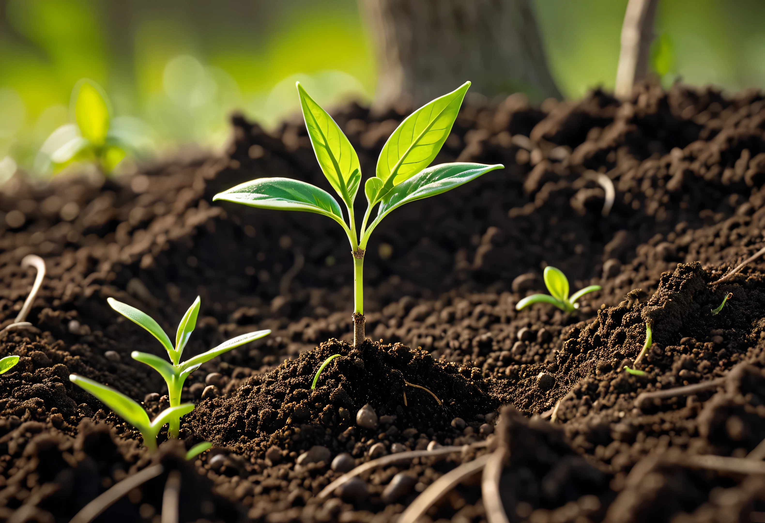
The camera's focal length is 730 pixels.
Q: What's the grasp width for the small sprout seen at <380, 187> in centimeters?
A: 10 cm.
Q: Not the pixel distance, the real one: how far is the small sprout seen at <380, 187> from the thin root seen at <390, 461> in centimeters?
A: 9 cm.
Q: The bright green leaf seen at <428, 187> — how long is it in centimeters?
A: 5 cm.
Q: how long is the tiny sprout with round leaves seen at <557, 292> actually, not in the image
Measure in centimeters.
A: 4 cm.
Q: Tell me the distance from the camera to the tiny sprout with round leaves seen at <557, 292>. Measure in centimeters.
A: 31 cm.
